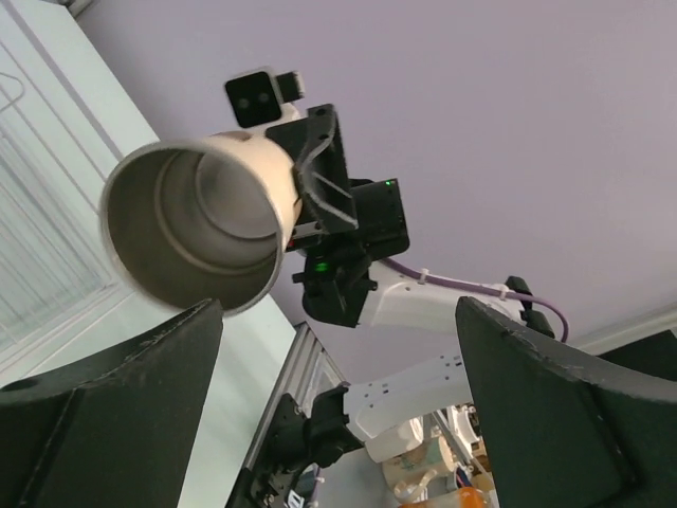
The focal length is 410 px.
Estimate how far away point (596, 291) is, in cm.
81.3
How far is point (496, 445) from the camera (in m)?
0.111
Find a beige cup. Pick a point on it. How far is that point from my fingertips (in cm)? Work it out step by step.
Where the fingertips would meet: pixel (337, 306), depth ~ 14.9 cm
Beige cup: pixel (409, 471), depth ~ 87.3 cm
Ahead = object depth - fingertip depth = 87.3 - 14.9 = 72.4 cm
Right of the fingertips ~ 14.6 cm
Down from the fingertips ~ 43.8 cm
Distance = sqrt(ahead**2 + right**2 + down**2) = sqrt(72.4**2 + 14.6**2 + 43.8**2) = 85.9 cm
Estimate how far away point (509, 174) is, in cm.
74.4
